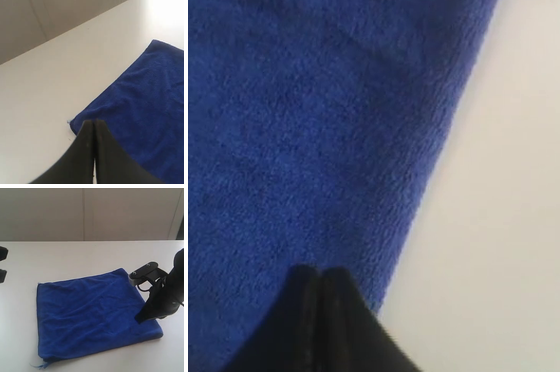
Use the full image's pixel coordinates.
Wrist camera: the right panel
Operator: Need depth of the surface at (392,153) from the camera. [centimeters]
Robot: 16.0 cm
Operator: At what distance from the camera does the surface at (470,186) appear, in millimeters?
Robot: 165 mm
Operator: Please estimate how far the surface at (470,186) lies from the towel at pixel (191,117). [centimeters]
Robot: 8.8 cm
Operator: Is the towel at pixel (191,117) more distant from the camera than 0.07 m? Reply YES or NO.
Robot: YES
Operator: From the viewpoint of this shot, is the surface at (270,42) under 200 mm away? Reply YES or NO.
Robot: YES
